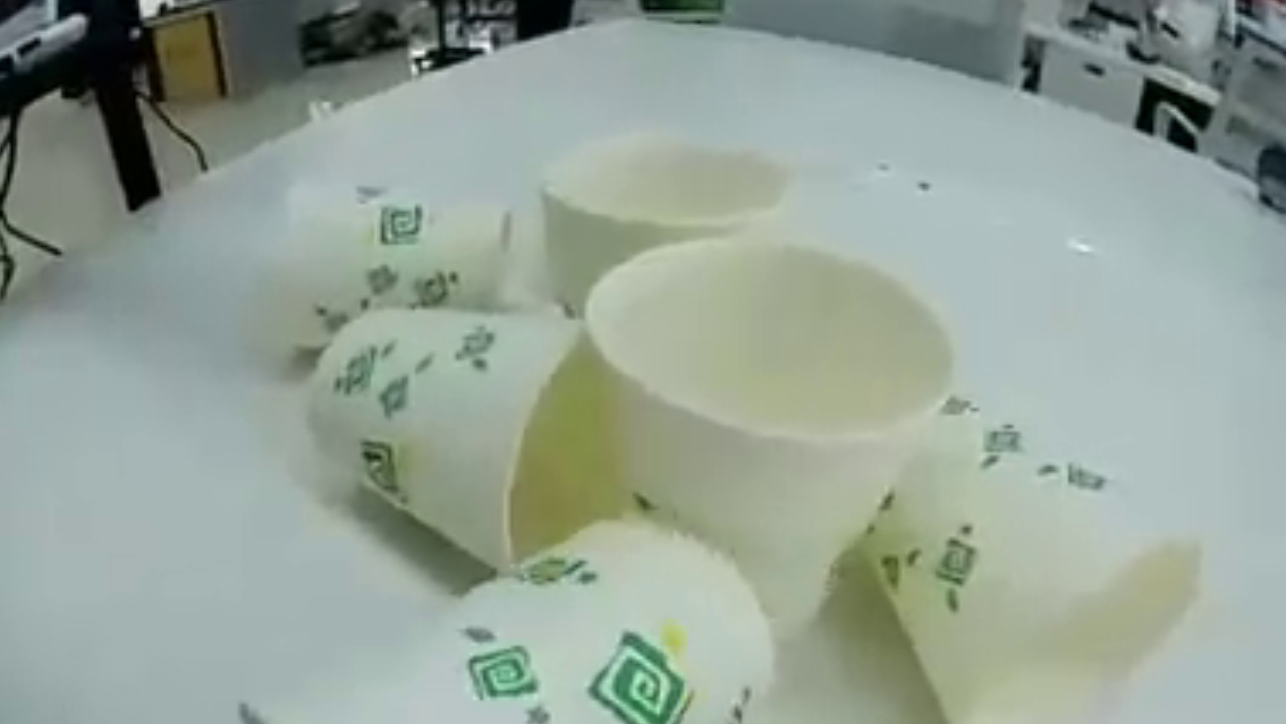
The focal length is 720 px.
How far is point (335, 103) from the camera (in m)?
3.223
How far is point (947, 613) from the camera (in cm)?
12.9
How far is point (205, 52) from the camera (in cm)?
343.6
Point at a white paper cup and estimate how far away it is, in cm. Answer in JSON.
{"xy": [467, 416], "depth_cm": 16.3}
